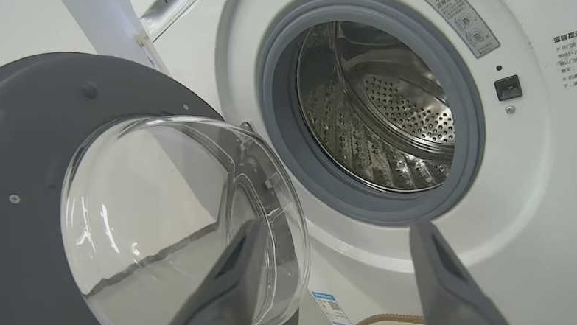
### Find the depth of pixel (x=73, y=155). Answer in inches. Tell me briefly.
Measured from the camera, pixel (x=73, y=155) is 11.6 inches away.

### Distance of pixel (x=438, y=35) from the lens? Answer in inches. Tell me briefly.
Measured from the camera, pixel (x=438, y=35) is 13.1 inches away.

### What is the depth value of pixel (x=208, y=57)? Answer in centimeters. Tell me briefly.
The estimated depth of pixel (x=208, y=57) from the camera is 53.2 centimeters.

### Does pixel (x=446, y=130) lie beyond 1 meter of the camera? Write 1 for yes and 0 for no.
0

